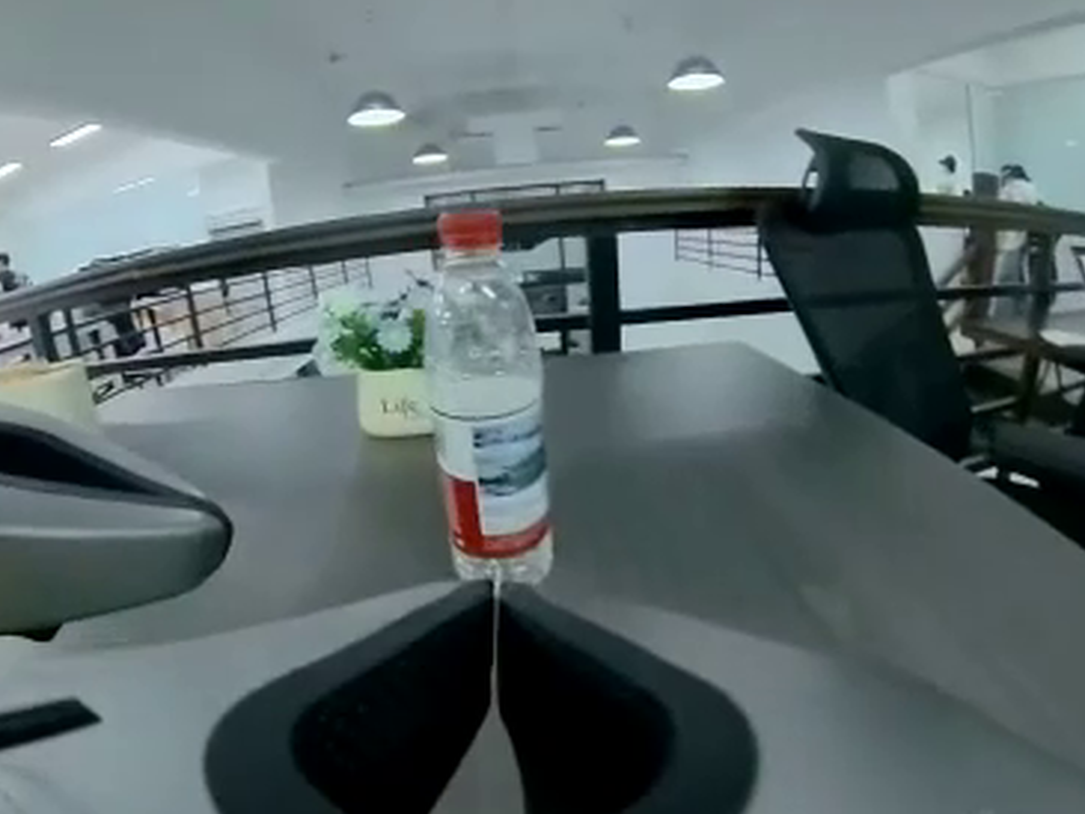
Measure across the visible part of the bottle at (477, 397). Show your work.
Physical size: about 5.4 cm
Endpoints: (428, 401), (541, 394)
Size in pixels = sqrt((541 - 428)^2 + (401 - 394)^2) = 113 px
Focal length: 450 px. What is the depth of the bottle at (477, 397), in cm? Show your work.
Distance from the camera = focal length * physical size / size in pixels = 450 * 5.4 / 113 = 21.5 cm
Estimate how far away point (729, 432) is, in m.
0.417
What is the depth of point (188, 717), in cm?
16.1
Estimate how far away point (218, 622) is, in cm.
22.7
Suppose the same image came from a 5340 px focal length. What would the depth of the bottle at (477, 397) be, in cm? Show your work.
Distance from the camera = focal length * physical size / size in pixels = 5340 * 5.4 / 113 = 255.2 cm
